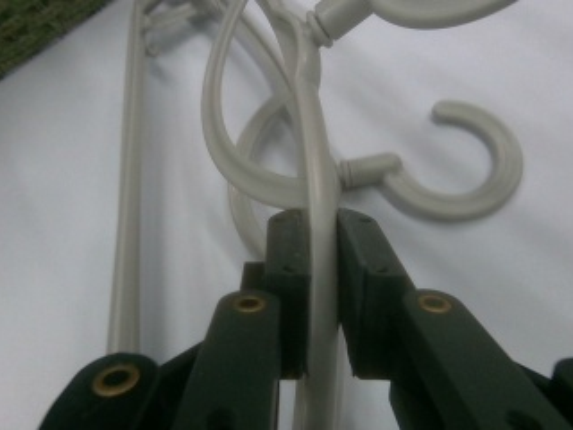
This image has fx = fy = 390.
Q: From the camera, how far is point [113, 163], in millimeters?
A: 225 mm
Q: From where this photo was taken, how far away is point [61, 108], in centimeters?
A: 25.4 cm
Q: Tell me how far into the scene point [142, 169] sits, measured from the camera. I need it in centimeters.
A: 21.9 cm
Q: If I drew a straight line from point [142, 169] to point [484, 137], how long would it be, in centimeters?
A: 18.0 cm
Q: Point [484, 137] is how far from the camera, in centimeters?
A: 18.7 cm
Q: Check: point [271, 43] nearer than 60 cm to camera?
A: yes
